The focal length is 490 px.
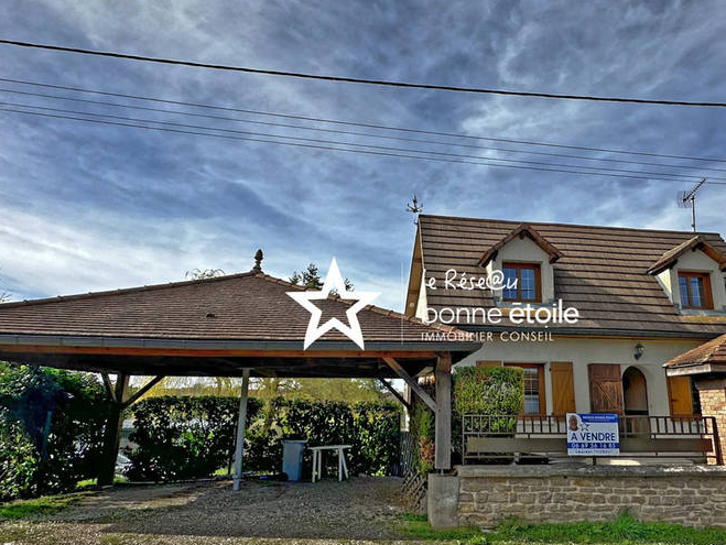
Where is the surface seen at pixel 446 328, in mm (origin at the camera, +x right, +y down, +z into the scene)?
(1533, 1028, 8417)

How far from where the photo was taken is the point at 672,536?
6.50 meters

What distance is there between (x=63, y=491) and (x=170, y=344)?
599 cm

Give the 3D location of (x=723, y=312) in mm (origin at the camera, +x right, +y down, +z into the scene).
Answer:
(10583, 1180, 12804)

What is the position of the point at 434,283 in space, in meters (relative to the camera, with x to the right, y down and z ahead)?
(2.10, 0.37, 13.49)

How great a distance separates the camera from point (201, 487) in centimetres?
1213

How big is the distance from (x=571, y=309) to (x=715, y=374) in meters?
5.48

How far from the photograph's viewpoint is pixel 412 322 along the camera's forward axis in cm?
888

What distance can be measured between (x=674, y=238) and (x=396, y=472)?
12.6 meters

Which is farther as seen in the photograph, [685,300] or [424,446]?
[685,300]

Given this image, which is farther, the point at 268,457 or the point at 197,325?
the point at 268,457

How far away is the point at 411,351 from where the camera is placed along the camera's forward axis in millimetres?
8065

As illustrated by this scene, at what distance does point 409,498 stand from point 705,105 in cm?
929

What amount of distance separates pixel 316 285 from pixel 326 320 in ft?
59.4

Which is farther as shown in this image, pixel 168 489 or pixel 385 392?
pixel 385 392

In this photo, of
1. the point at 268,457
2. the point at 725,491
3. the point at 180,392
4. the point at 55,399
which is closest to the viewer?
the point at 725,491

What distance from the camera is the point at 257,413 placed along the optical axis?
14484 millimetres

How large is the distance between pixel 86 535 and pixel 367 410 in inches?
337

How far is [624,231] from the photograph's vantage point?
639 inches

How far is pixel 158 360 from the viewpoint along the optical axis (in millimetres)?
11193

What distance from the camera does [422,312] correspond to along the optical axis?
1411 cm

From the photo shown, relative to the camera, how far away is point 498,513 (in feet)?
24.0

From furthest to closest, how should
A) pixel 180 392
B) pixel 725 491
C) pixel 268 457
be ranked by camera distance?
pixel 180 392 > pixel 268 457 > pixel 725 491
